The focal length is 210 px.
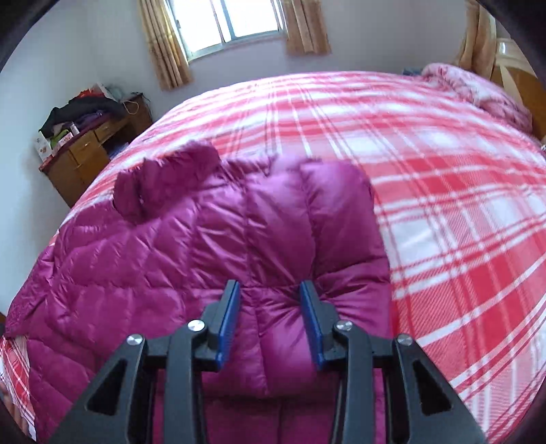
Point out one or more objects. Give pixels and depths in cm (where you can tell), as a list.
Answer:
- jacket (170, 245): 16.8 cm
- pink blanket (477, 88)

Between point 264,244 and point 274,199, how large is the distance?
0.123 feet

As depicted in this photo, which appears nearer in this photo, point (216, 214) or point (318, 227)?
point (318, 227)

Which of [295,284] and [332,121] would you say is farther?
[332,121]

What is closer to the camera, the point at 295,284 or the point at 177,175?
the point at 295,284

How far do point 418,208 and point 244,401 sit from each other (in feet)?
0.70

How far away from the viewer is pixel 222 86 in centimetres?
158.1

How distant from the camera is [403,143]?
0.793 feet

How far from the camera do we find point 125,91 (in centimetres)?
148.2

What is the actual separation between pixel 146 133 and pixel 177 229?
0.66 metres

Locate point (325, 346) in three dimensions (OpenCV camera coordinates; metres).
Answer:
(0.022, 0.043, 0.071)

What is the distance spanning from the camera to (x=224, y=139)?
0.35 meters

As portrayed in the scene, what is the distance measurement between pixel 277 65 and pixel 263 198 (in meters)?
1.92

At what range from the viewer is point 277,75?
1492 millimetres

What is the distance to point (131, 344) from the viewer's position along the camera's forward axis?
60 millimetres

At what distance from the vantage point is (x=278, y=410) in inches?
3.35

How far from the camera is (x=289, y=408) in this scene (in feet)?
0.28

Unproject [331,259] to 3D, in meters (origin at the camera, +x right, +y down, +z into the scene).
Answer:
(0.039, 0.015, 0.124)
